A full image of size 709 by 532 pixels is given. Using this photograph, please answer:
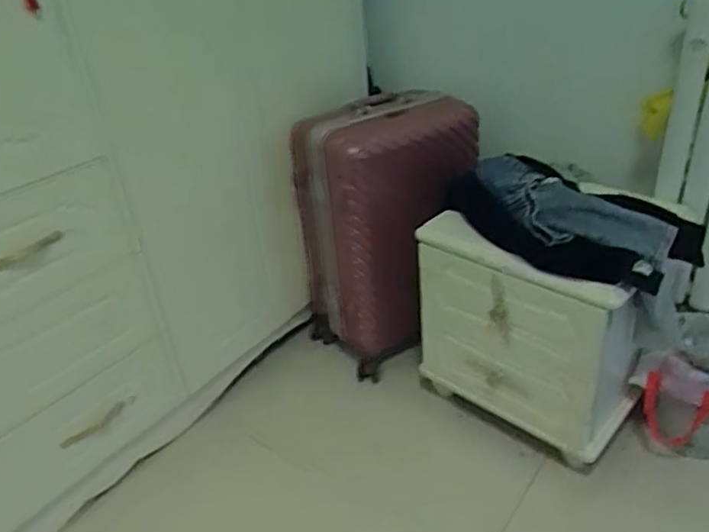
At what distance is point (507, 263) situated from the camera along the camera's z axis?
1122 millimetres

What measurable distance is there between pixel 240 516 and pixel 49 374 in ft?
1.72

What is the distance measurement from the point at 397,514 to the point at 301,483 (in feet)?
0.78

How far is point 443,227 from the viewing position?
4.091 feet

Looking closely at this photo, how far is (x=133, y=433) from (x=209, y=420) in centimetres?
20.0

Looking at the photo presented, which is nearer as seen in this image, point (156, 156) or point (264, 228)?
point (156, 156)

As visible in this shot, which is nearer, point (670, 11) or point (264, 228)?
point (670, 11)

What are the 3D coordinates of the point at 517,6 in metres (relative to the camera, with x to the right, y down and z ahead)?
(0.343, -0.545, 1.250)

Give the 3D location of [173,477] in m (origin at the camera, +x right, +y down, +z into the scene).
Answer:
(-0.405, 0.474, 1.391)

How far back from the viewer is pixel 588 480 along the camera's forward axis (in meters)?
1.27

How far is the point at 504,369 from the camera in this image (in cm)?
126.3

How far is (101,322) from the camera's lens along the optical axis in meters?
1.22

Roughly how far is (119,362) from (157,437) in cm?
22.5

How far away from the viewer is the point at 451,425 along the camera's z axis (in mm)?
1436

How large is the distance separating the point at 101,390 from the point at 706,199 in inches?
50.88

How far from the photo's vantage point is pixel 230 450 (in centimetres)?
146.8

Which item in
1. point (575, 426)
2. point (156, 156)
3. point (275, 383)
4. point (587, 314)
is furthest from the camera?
point (275, 383)

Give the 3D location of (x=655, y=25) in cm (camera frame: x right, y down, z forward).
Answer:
(65.6, -52.4, 128.8)

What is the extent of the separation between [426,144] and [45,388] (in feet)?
2.91

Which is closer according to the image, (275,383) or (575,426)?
(575,426)

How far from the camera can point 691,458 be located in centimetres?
128.1

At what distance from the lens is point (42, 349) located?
1124 millimetres

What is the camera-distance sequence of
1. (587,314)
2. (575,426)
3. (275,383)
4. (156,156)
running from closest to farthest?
1. (587,314)
2. (575,426)
3. (156,156)
4. (275,383)
